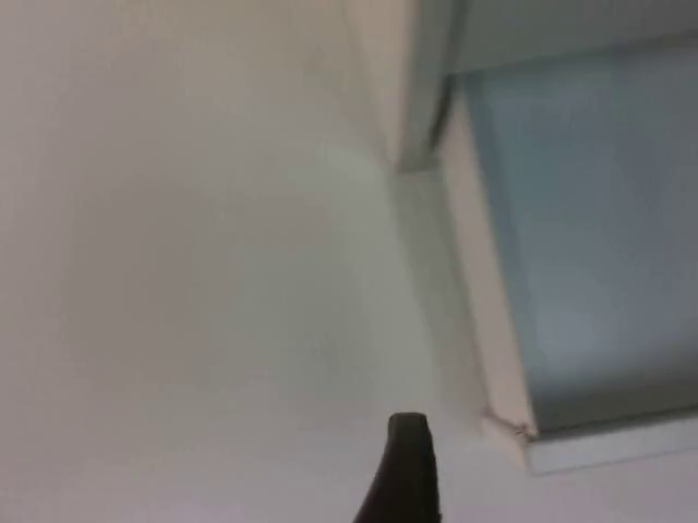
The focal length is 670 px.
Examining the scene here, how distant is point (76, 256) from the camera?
345 millimetres

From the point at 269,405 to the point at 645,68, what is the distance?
0.25 m

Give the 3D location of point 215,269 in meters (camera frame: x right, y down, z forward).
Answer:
(-0.071, -0.002, 0.343)

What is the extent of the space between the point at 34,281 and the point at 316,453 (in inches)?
6.58

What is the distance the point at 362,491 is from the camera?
322 mm

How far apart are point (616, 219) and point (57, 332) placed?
284 mm

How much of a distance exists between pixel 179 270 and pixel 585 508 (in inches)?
9.05

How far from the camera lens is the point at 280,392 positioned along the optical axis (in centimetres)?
33.1

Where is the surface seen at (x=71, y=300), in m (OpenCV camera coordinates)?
(-0.142, 0.013, 0.340)

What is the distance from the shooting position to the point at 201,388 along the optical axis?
33.1 cm

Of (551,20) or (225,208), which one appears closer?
(551,20)

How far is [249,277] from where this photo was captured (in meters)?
0.34

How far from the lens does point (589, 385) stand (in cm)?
32.2

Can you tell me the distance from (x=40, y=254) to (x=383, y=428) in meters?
0.20

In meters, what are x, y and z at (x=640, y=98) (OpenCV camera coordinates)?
(0.141, -0.086, 0.332)

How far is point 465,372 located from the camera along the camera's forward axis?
333mm

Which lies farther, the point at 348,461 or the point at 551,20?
the point at 348,461

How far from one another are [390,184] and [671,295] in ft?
0.49

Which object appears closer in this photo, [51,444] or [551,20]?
[551,20]

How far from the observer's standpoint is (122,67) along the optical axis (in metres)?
0.37

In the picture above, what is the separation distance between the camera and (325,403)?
0.33 metres
